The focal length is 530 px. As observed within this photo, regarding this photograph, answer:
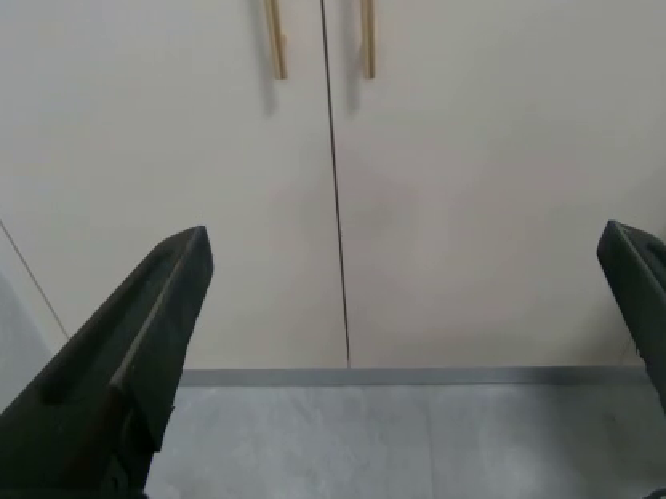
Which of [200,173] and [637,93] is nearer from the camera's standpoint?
[637,93]

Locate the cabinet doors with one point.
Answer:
(346,179)

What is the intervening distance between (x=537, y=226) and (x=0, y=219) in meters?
0.645

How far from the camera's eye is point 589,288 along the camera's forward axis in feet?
2.200

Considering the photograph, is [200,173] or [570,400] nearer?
[200,173]

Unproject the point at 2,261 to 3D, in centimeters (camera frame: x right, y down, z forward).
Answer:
(-41.9, 1.6, 69.2)

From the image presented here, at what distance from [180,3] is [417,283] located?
41.4 cm

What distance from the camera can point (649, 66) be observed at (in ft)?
1.598

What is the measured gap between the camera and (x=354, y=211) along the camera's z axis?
2.016 feet

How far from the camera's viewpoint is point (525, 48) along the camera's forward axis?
48.5 centimetres

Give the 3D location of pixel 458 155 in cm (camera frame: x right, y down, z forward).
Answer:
(13.9, -10.2, 56.1)

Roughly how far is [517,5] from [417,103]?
126 mm

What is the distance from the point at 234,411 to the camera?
88.2cm

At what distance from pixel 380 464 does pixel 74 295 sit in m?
0.505

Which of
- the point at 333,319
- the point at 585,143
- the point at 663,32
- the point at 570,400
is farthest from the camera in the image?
the point at 570,400

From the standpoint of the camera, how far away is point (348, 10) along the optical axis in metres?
0.477

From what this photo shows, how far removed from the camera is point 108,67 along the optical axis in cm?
52.7

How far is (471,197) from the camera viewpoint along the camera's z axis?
592 mm
